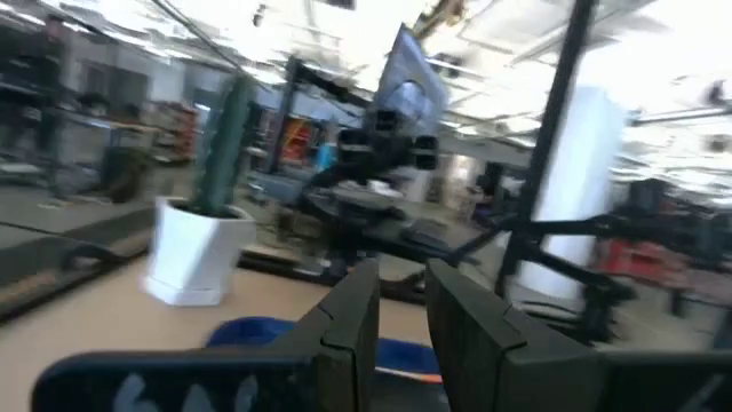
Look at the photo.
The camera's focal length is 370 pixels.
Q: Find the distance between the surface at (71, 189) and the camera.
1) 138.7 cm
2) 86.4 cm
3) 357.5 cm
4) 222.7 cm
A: 3
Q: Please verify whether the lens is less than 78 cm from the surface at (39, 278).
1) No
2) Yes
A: 2
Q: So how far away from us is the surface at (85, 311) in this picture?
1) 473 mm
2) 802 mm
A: 1
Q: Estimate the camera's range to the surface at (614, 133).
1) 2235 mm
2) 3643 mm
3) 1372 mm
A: 2
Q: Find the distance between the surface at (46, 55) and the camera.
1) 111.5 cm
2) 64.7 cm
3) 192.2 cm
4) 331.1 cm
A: 4
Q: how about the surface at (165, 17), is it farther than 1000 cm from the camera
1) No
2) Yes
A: 1
